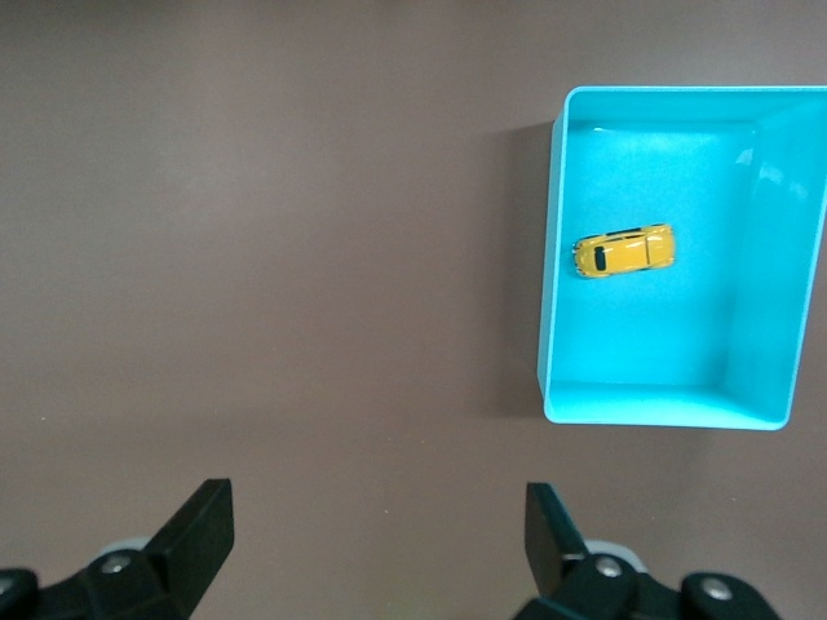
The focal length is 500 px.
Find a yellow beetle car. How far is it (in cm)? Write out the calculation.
Location: (636, 248)
Endpoints: (575, 260), (674, 243)
Size in pixels = sqrt((674 - 575)**2 + (260 - 243)**2) = 100 px
Physical size ~ 10.4 cm
Depth = focal length * physical size / size in pixels = 500 * 10.4 / 100 = 52.0 cm
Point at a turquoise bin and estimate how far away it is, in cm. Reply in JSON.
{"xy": [690, 342], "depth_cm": 57.9}
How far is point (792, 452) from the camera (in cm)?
60.0
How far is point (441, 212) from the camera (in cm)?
57.0
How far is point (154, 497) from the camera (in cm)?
67.1
